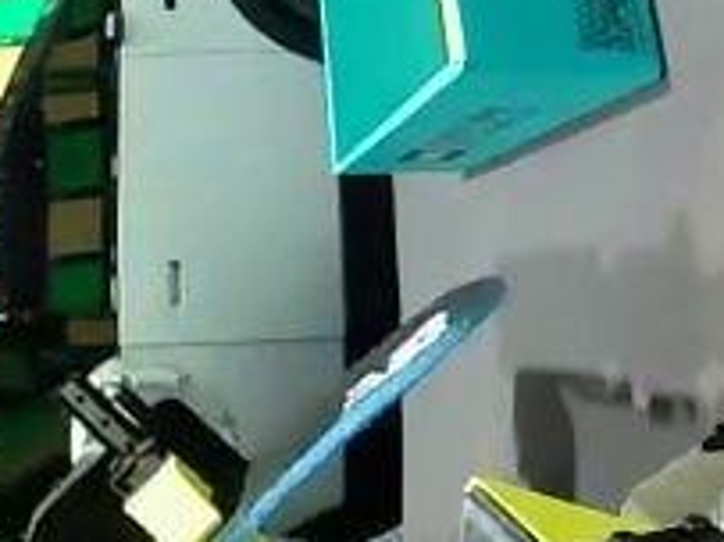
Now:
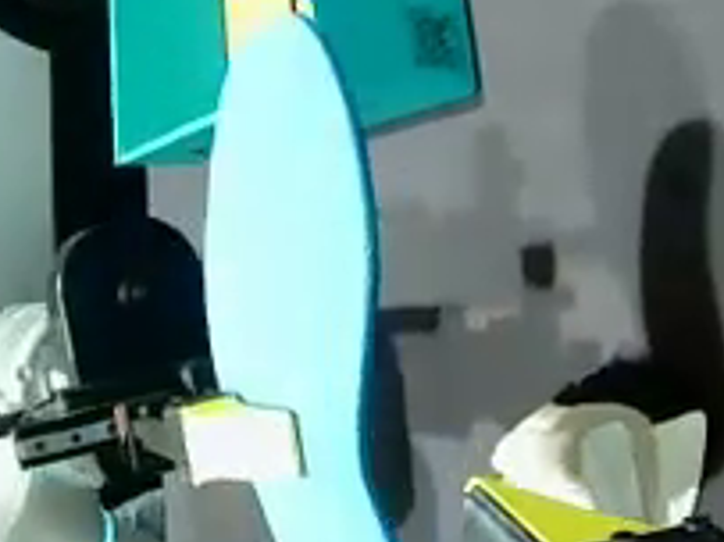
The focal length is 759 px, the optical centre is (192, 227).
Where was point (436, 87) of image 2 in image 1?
[616, 72]
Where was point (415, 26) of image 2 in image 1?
[582, 4]
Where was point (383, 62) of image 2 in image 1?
[544, 45]
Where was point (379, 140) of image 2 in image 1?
[580, 138]
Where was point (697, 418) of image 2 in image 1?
out of view
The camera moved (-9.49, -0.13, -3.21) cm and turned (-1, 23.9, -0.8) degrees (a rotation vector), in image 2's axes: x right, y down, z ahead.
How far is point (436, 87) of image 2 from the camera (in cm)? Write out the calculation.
Match in image 1: (616, 72)
Lens distortion: too large to triangulate
Estimated depth ≈ 48.6 cm
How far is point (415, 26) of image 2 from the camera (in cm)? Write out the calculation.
Match in image 1: (582, 4)
Lens distortion: too large to triangulate
Estimated depth ≈ 47.4 cm
